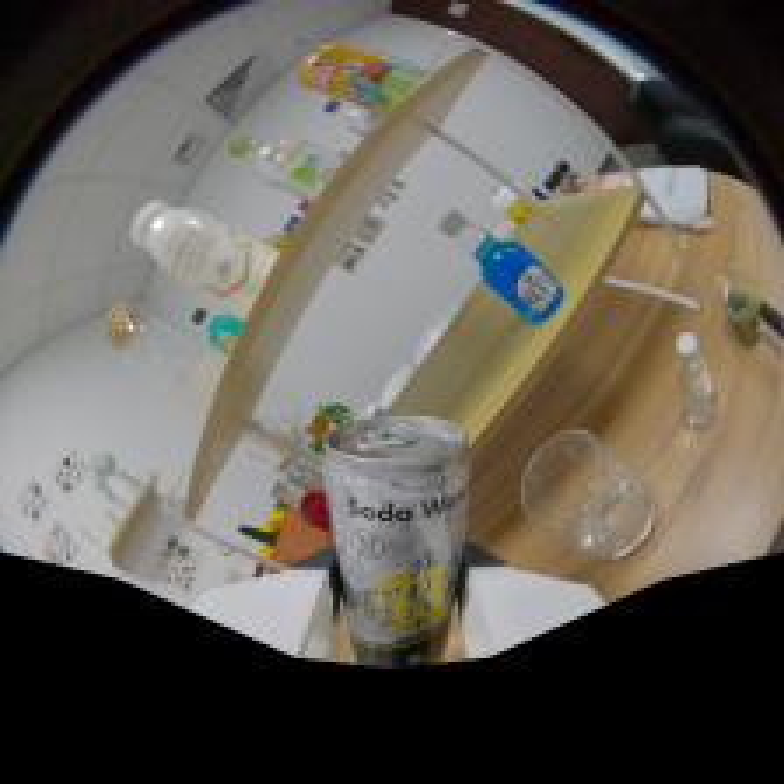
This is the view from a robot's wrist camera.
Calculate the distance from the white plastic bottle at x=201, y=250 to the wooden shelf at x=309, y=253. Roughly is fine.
8cm.
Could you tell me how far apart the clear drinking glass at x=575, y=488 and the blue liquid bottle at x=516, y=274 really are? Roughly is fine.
16cm.
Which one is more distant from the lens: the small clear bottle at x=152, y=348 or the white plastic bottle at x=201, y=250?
The small clear bottle.
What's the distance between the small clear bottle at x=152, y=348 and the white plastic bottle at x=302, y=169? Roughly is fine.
17cm.
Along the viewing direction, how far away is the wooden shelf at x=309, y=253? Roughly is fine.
17cm.
